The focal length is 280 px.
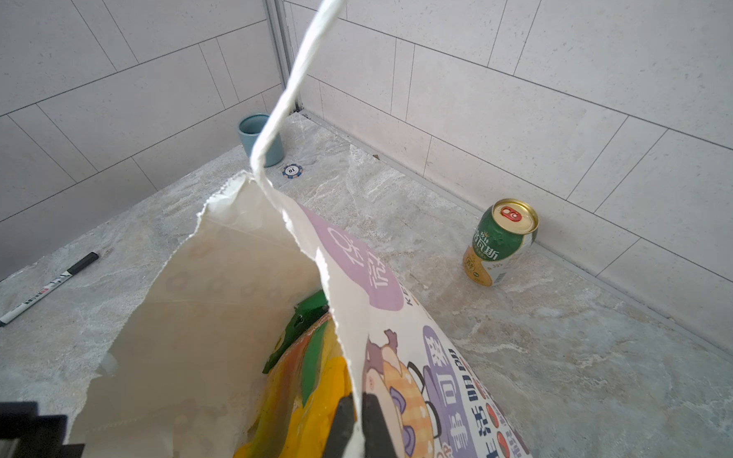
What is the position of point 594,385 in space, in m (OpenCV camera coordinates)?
(0.279, 0.180, 0.334)

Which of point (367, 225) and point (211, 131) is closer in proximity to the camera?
point (367, 225)

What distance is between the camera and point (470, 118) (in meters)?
0.459

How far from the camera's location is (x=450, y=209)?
1.675 ft

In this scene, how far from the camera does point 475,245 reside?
380mm

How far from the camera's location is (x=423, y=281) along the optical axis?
42.1 cm

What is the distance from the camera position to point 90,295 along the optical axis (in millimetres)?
411

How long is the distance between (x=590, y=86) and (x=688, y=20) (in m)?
0.076

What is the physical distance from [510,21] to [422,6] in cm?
12.8

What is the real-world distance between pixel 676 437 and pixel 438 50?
53.8cm

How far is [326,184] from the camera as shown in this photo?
1.823 feet

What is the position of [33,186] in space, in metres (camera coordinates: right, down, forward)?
(-0.568, -0.069, 0.466)

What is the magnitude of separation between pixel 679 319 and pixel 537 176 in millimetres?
268

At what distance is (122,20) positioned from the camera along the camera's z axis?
468 mm

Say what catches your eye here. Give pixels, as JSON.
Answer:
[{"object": "paper bag", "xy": [216, 308]}]

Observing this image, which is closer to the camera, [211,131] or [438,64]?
[438,64]

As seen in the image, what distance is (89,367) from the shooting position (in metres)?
0.345

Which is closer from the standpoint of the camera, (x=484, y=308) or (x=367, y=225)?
(x=484, y=308)
